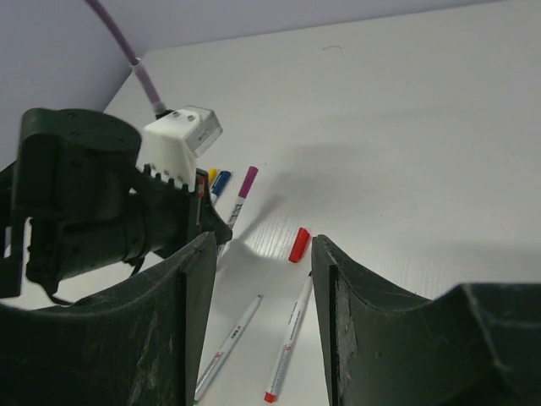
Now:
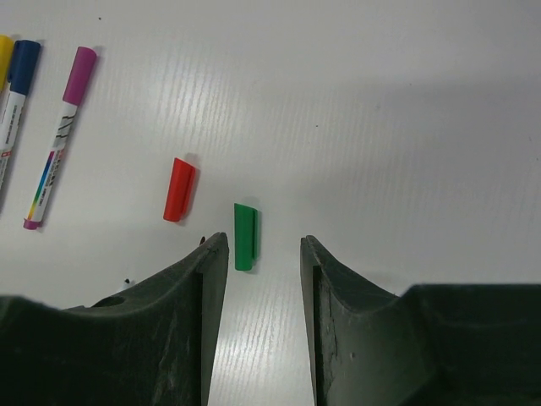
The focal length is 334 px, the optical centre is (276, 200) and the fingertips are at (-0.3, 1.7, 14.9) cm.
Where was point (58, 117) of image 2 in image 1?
[233, 205]
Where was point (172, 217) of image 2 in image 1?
[293, 259]
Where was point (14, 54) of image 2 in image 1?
[218, 177]
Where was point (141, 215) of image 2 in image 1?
[274, 258]
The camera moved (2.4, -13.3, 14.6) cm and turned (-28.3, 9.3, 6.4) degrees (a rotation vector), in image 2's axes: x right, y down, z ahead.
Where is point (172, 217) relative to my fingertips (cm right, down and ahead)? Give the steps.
Same point in image 1: (293, 259)
Lens distortion: small
Without the rotation = (293, 259) rotated by (28.3, -9.3, -6.4) degrees = (234, 90)
Shift in y = 90 − 217 = -127 px
Pixels from centre = 90 − 200 = -110 px
Depth = (focal length × move down − pixels from centre × move ahead) ÷ shift = (334 × (-13.3) − (-110) × 14.6) ÷ (-127) = (-4442.2 − (-1606)) ÷ (-127) = -2836.2 ÷ (-127) = 22.3 cm
Right of the camera = (x − centre x) × depth ÷ focal length = (172 − 276) × 22.3 ÷ 334 = -6.9 cm
Down from the camera = (y − centre y) × depth ÷ focal length = (217 − 200) × 22.3 ÷ 334 = 1.1 cm
From the fingertips = (right, down, depth) − fingertips = (-6.9, 1.1, 22.3) − (-0.3, 1.7, 14.9) = (-6.6, -0.6, 7.4) cm
Between the fingers? no
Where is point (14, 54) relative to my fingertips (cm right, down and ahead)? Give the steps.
Same point in image 1: (218, 177)
Lens distortion: small
Without the rotation = (218, 177) rotated by (28.3, -9.3, -6.4) degrees = (129, -4)
Shift in x = 129 − 14 = 115 px
Pixels from centre = 129 − 276 = -147 px
Depth = (focal length × move right − pixels from centre × move ahead) ÷ shift = (334 × 2.4 − (-147) × 14.6) ÷ 115 = (801.6 − (-2146.2)) ÷ 115 = 2947.8 ÷ 115 = 25.6 cm
Right of the camera ≈ -20.4 cm
Down from the camera ≈ -11.4 cm
From the fingertips = (right, down, depth) − fingertips = (-20.4, -11.4, 25.6) − (-0.3, 1.7, 14.9) = (-20.1, -13.1, 10.7) cm
Between the fingers? no
